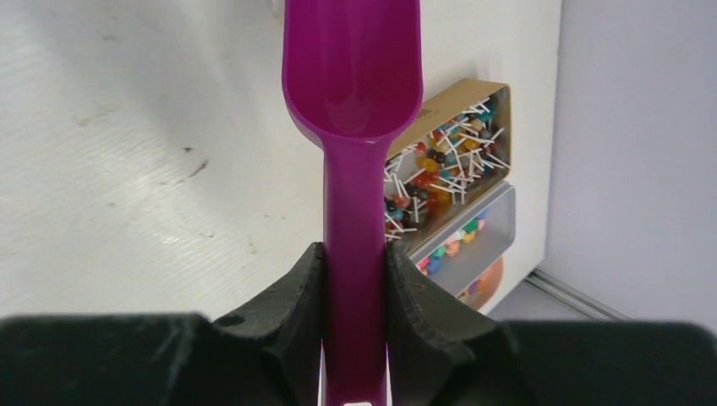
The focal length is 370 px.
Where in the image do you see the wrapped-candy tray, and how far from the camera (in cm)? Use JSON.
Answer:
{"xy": [449, 157], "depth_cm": 41.1}

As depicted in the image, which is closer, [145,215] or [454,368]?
[454,368]

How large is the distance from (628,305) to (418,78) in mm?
691

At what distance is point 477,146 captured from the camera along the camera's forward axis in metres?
0.410

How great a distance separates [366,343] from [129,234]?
0.699 feet

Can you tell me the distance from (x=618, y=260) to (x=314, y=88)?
2.116 feet

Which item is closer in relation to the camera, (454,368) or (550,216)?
(454,368)

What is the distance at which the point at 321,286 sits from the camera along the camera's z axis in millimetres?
113

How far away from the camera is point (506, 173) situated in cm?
42.9

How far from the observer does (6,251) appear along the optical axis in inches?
8.58

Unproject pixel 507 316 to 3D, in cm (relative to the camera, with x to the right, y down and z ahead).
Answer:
(29.5, 21.9, 72.2)

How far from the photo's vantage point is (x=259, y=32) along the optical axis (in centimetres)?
25.6

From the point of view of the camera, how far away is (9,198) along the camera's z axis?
209 mm

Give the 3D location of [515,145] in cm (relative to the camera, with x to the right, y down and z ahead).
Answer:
(21.8, -8.6, 50.9)

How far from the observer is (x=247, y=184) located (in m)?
0.294

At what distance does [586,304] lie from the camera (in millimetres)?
684

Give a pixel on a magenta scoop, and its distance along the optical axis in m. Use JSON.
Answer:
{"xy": [353, 85], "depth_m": 0.153}

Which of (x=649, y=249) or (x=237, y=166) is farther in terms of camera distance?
(x=649, y=249)

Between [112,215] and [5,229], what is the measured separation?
53 millimetres
